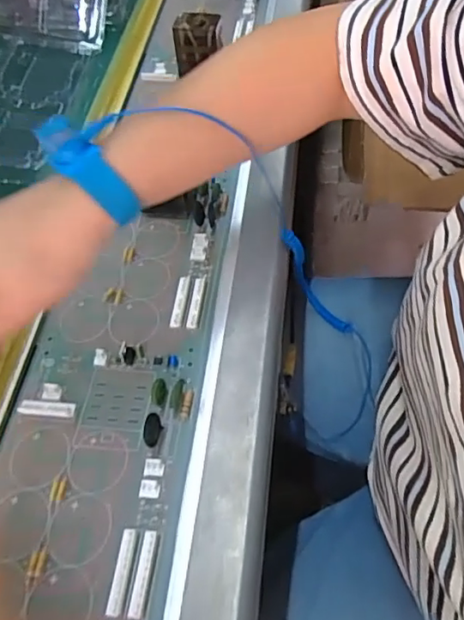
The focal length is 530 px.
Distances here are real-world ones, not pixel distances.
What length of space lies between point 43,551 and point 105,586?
0.139 ft

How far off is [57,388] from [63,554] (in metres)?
0.096

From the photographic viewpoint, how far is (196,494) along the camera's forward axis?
1.150ft

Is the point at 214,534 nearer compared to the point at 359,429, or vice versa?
the point at 214,534

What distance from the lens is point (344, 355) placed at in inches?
21.21

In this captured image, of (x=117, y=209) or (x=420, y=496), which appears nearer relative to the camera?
(x=117, y=209)

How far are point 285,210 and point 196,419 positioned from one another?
0.529 feet

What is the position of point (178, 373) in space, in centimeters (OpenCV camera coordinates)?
(-3.5, 3.9, 39.4)

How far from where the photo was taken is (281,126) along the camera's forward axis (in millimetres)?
347

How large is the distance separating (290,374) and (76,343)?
0.199m

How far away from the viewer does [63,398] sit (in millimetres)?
393

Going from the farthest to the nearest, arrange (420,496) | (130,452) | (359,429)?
(359,429) > (130,452) > (420,496)

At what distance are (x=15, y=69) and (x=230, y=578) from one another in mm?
466

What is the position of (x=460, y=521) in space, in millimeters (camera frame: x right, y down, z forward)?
(108, 96, 266)

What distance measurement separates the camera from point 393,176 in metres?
0.468

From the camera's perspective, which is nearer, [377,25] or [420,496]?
[377,25]

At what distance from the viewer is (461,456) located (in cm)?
25.9

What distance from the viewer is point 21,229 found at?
27.5 cm

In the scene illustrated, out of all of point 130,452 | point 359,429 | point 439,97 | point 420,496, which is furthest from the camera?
point 359,429

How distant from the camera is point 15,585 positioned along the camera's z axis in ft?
1.156

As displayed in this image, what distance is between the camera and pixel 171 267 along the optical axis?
429 mm

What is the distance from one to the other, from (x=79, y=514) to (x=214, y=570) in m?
0.089

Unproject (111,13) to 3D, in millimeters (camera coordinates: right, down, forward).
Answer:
(-129, -316, 536)
